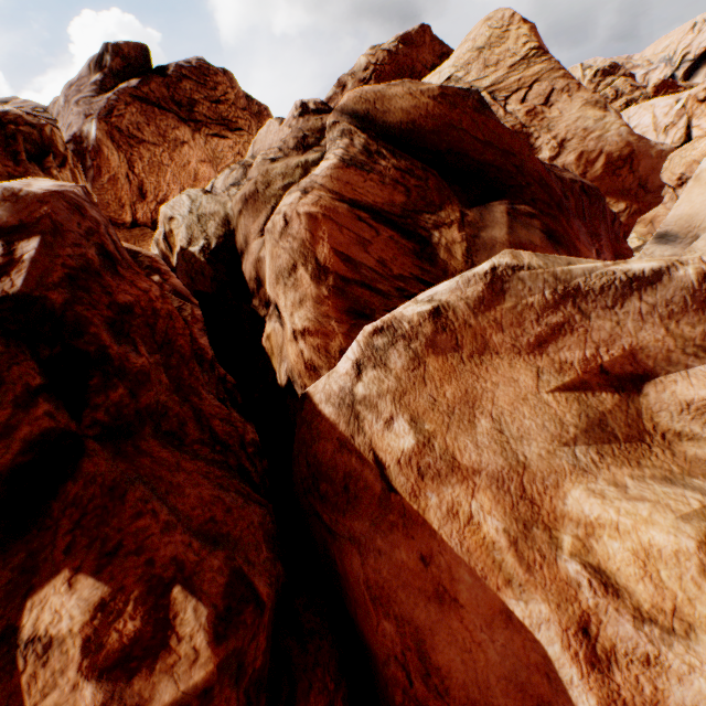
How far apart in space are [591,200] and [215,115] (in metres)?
31.0

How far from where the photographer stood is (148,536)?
2.95 meters

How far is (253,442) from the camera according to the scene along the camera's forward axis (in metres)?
6.29

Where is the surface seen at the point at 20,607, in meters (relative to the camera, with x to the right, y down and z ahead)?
(-2.47, 1.89, 2.62)

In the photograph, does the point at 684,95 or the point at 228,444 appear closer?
the point at 228,444

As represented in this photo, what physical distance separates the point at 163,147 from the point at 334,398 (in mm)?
30752

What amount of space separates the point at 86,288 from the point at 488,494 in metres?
5.02

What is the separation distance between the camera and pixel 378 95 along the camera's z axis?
981cm

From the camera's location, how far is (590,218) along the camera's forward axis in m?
12.3

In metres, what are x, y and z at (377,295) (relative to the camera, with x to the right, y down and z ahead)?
(0.52, -1.22, 7.41)

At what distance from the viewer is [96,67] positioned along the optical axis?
1085 inches

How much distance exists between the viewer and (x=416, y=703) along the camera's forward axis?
396cm

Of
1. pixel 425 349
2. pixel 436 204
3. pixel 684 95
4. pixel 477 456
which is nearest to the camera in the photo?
pixel 477 456

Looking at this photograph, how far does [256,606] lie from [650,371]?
461 centimetres

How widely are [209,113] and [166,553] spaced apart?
120 feet

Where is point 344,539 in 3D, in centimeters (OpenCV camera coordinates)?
(-11, 239, 450)

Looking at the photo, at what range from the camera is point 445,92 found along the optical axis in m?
9.67

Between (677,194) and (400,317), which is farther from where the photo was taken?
(677,194)

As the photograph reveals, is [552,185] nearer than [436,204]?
No

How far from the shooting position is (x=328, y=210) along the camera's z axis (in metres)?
7.54

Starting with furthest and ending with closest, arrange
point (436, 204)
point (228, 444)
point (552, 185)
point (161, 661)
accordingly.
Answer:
point (552, 185) > point (436, 204) > point (228, 444) > point (161, 661)

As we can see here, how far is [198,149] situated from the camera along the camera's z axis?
94.4 feet

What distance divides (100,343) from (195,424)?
1.87 meters
